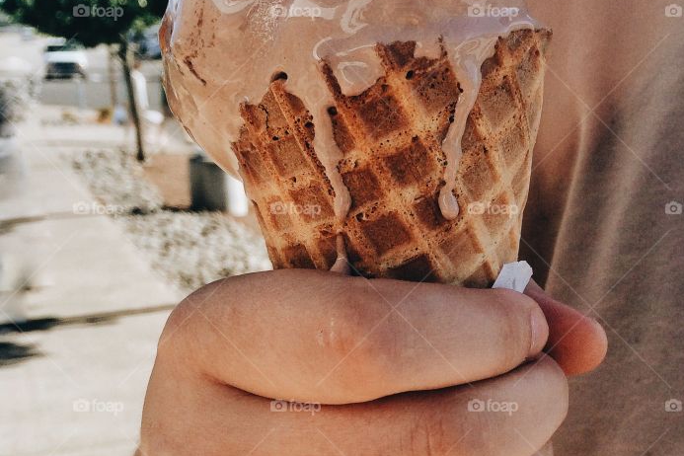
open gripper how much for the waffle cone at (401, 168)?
5.7 centimeters
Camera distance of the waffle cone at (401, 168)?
25.0 centimeters
